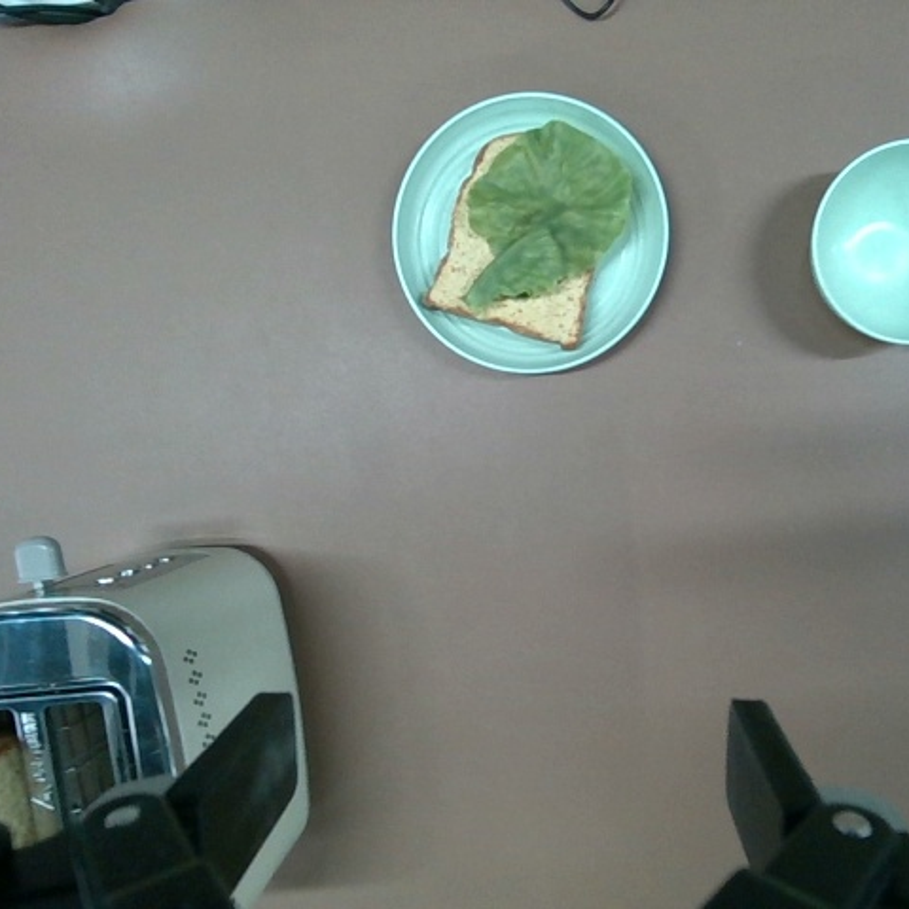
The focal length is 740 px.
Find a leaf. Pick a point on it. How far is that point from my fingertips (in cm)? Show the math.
Where the fingertips would meet: at (512, 740), depth ≈ 16.4 cm
Leaf: at (550, 203), depth ≈ 52.8 cm
Ahead = object depth - fingertip depth = 52.8 - 16.4 = 36.4 cm
Right of the fingertips ≈ 0.4 cm
Down from the fingertips ≈ -24.9 cm
Total distance = √(ahead² + right² + down²) = √(36.4² + 0.4² + (-24.9)²) = 44.1 cm
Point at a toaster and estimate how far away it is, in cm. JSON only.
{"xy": [118, 671], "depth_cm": 40.9}
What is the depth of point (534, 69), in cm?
54.8
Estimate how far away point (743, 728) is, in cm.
13.7
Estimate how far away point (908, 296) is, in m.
0.53
